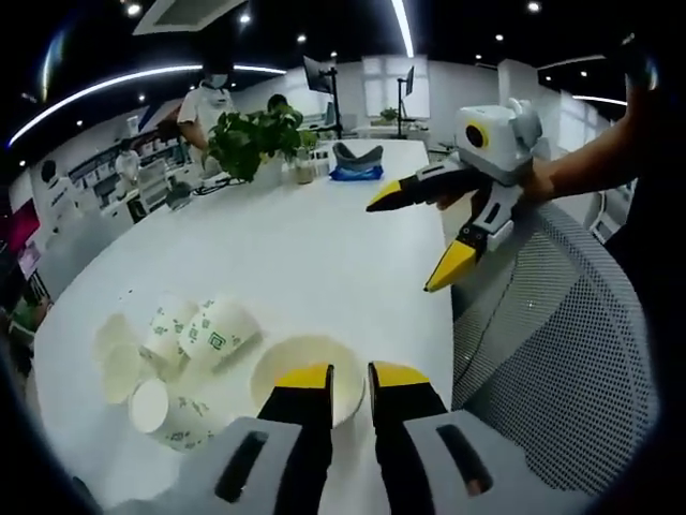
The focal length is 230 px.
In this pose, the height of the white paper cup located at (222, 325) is 66 millimeters.
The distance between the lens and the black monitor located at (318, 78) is 1610 millimeters.
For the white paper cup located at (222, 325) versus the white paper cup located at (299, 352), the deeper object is the white paper cup located at (222, 325).
